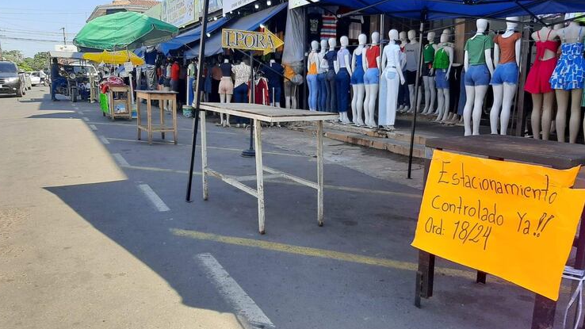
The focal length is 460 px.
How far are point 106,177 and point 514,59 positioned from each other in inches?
255

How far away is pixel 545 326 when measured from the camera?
7.74ft

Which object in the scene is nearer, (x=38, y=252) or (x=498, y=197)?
(x=498, y=197)

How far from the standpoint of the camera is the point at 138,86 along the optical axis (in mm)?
23270

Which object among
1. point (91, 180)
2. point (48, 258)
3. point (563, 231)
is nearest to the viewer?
point (563, 231)

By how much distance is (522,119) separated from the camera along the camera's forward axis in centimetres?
765

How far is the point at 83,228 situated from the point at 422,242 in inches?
129

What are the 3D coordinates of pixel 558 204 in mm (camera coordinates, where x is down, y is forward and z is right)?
(201, 2320, 1349)

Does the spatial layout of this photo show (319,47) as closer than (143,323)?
No

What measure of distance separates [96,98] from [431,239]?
23370 millimetres

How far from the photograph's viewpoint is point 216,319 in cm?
289

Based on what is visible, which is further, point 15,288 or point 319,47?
point 319,47

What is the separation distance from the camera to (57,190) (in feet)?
19.4

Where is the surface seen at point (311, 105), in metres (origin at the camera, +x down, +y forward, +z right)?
(-1.59, 12.45, 0.53)

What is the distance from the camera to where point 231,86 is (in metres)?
13.5

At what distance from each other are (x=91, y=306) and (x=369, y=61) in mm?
8408

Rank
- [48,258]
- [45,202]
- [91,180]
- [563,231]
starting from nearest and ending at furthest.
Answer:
[563,231]
[48,258]
[45,202]
[91,180]

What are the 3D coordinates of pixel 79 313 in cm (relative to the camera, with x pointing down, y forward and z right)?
(96, 295, -137)

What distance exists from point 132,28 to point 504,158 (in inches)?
494

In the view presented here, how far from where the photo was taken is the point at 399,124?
1111 cm

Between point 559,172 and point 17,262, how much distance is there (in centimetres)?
391

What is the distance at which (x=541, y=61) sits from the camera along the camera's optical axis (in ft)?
22.7

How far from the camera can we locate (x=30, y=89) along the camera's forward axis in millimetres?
37596
